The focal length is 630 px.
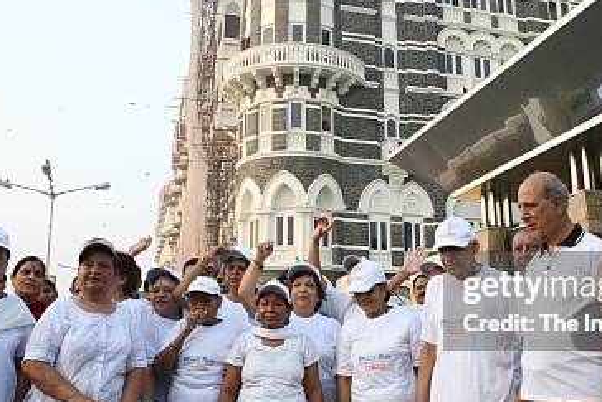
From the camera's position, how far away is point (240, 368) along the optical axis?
440 cm

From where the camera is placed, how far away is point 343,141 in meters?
27.8

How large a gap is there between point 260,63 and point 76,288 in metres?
23.1

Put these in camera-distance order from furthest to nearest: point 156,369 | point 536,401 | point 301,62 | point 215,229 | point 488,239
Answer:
1. point 215,229
2. point 301,62
3. point 488,239
4. point 156,369
5. point 536,401

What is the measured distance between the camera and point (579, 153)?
12.0 meters

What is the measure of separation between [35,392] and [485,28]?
30859 mm

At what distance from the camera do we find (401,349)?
4327 mm

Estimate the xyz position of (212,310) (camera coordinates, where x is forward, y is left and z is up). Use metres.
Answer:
(4.65, 0.63, -0.78)

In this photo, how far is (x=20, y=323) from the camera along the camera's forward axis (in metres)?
4.12

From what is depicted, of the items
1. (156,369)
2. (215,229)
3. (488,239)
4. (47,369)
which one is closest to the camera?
(47,369)

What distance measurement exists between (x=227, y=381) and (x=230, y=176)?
28.9 metres

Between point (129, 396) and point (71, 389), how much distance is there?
1.11ft

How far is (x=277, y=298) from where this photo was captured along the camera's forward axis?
4.42 meters

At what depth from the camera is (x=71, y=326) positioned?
12.9 ft

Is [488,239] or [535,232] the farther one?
[488,239]

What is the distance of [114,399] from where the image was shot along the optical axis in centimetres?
390

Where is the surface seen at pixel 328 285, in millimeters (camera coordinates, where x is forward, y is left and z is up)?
(6094, -269, -807)

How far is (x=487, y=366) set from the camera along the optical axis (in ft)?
12.2

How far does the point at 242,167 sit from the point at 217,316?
22.8 m

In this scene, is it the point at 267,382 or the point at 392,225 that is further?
the point at 392,225

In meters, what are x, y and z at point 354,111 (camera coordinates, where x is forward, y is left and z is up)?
(28.31, -2.44, 4.02)

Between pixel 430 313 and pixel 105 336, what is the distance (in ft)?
6.65

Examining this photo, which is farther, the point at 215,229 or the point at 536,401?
the point at 215,229
